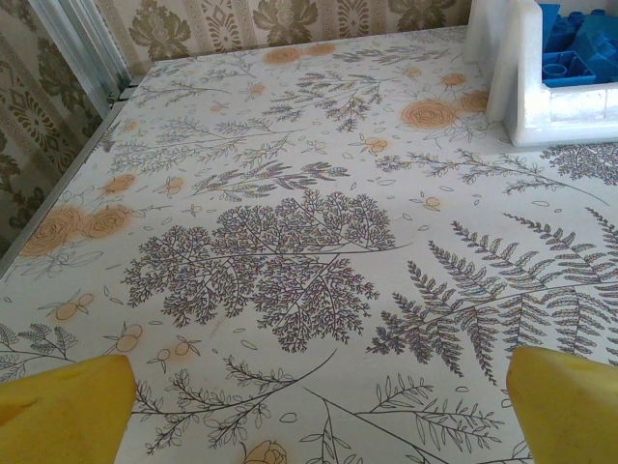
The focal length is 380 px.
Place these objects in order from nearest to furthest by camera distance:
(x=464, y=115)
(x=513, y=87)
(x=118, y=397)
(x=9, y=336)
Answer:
(x=118, y=397) < (x=9, y=336) < (x=513, y=87) < (x=464, y=115)

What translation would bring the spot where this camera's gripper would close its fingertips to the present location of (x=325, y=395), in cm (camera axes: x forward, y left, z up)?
(6.4, -0.4, -3.4)

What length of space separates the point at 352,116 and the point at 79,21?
1.043 feet

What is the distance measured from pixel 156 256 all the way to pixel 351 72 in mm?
236

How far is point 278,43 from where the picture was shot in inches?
16.41

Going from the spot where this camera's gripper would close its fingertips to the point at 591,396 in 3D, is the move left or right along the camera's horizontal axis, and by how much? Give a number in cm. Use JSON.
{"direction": "right", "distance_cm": 4.8}

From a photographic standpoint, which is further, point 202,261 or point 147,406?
point 202,261

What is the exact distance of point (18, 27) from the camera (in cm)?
34.3

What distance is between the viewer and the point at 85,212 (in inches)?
10.30

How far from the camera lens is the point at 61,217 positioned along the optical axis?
261mm

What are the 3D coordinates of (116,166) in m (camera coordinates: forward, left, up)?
(0.293, 0.154, 0.052)

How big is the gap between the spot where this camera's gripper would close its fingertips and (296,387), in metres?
0.08

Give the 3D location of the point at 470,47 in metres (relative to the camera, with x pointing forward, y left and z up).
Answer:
(0.311, -0.132, 0.154)

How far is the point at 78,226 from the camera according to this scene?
0.25 meters

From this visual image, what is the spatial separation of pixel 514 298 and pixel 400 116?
164 millimetres

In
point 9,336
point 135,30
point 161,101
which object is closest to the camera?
point 9,336

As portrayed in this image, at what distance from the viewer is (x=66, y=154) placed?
391 mm

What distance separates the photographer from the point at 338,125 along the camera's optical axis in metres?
0.29

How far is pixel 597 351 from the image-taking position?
0.508 feet

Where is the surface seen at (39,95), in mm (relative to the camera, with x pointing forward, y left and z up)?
(361, 265, 133)

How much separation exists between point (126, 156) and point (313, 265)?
196mm

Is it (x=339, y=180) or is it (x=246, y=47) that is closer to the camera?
(x=339, y=180)

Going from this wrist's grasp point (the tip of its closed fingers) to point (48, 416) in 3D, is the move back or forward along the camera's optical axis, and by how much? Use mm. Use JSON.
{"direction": "back", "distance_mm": 27}

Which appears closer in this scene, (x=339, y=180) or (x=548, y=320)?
(x=548, y=320)

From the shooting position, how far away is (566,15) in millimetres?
305

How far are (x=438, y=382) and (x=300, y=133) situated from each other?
20.0cm

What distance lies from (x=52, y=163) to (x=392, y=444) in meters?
0.40
